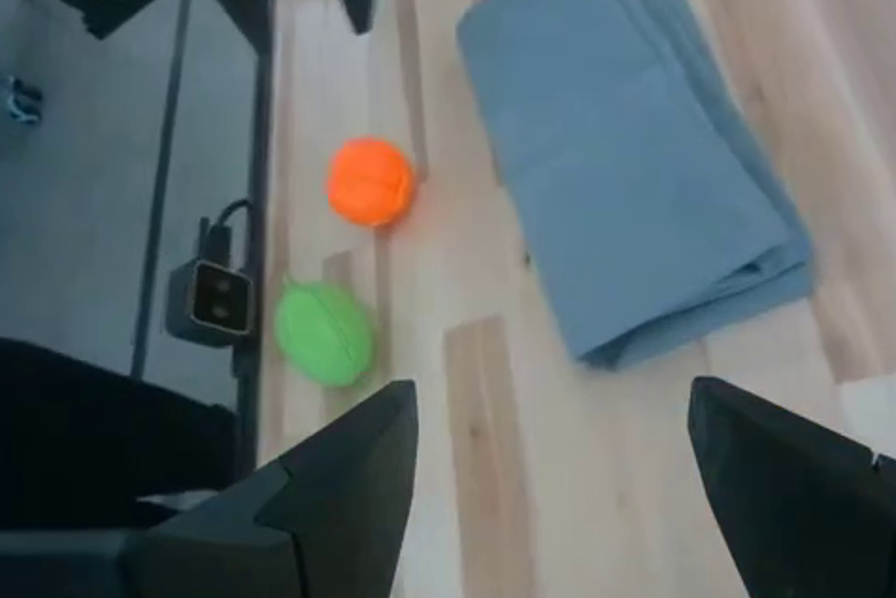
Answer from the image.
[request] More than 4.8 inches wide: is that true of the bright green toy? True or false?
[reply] false
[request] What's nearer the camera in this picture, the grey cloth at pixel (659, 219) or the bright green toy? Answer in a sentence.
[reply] For the grey cloth at pixel (659, 219) versus the bright green toy, closer to the camera is the grey cloth.
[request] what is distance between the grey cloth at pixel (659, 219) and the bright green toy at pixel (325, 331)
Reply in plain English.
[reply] Straight-line distance, the grey cloth at pixel (659, 219) to the bright green toy at pixel (325, 331): 7.1 inches.
